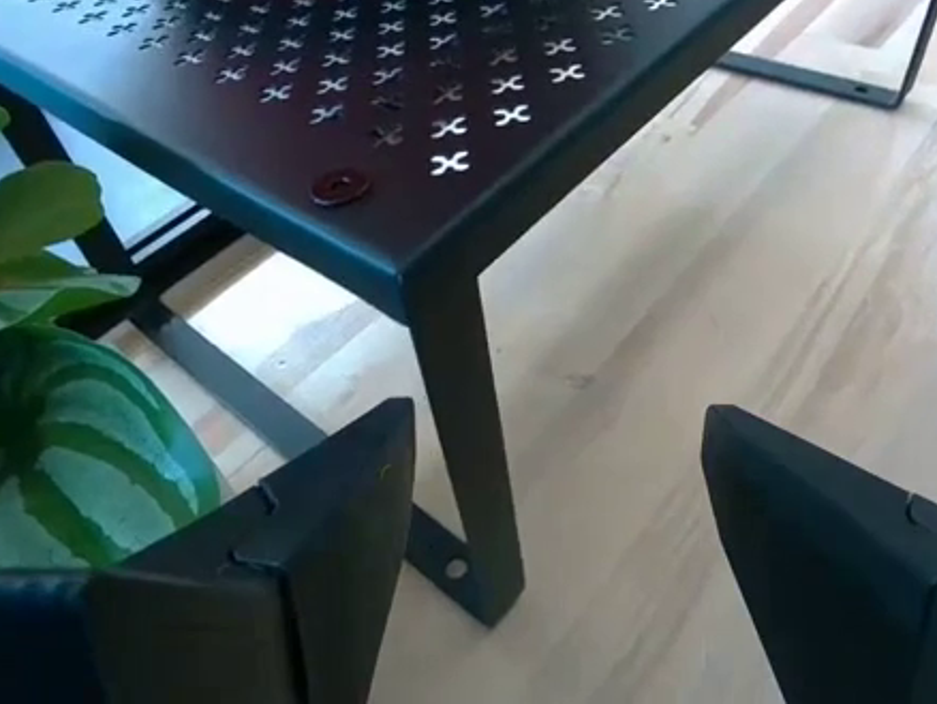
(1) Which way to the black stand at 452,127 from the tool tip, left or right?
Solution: Left, no doubt.
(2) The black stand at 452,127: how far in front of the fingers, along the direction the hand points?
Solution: The black stand at 452,127 is 34 mm ahead.
